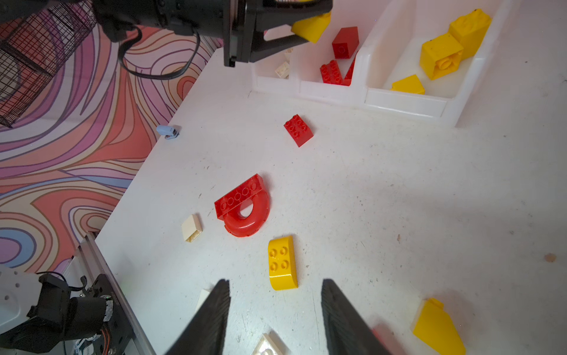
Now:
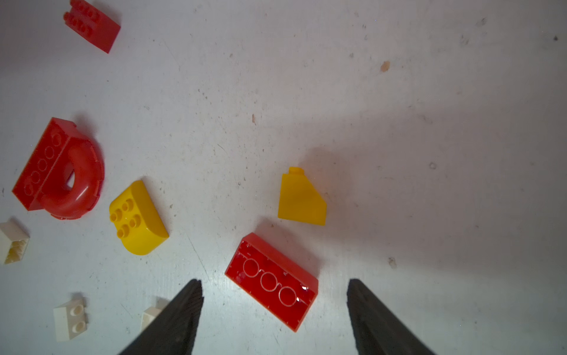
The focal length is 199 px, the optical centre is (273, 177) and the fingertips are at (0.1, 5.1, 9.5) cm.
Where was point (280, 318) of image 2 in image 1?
out of view
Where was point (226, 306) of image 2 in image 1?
out of view
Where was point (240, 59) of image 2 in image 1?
[399, 191]
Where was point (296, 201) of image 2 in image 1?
[433, 330]
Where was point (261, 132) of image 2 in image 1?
[403, 251]
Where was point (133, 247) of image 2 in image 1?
[274, 281]
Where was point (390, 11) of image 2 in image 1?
[562, 215]
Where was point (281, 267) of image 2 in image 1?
out of view
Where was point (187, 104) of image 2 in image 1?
[345, 202]
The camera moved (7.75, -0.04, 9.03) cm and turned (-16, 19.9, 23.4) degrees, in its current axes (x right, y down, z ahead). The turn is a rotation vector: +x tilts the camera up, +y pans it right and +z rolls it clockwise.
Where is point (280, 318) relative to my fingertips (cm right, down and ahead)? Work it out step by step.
In image 1: out of view, so can't triangulate
Depth by eye: about 14.3 cm
Right of the camera: about 0.5 cm
Down from the camera: about 9.5 cm
From the fingertips = (right, down, depth) - fingertips = (0.5, 9.5, 14.3) - (0.1, 5.1, 9.5) = (0.4, 4.4, 4.8) cm
Between the fingers? no
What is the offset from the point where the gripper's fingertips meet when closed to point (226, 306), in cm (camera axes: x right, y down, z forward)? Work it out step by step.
In image 1: out of view, so can't triangulate
Depth by eye: about 17.9 cm
Right of the camera: about -4.2 cm
Down from the camera: about 10.9 cm
From the fingertips = (right, down, depth) - fingertips = (-4.2, 10.9, 17.9) - (0.1, 5.1, 9.5) = (-4.3, 5.8, 8.4) cm
Between the fingers? no
